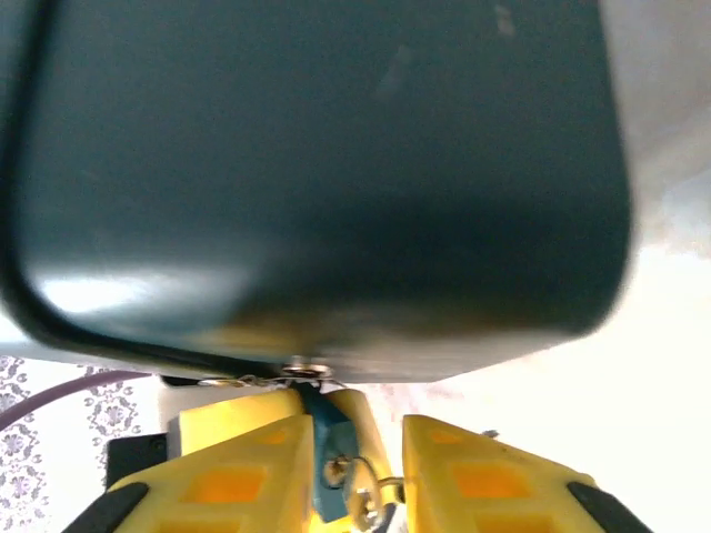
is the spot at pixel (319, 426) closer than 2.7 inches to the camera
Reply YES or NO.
NO
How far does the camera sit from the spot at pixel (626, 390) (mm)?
136
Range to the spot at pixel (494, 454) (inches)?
2.8
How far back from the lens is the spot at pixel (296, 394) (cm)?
10.7
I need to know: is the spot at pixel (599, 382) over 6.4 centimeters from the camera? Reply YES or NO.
YES
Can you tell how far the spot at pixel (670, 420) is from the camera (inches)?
4.9
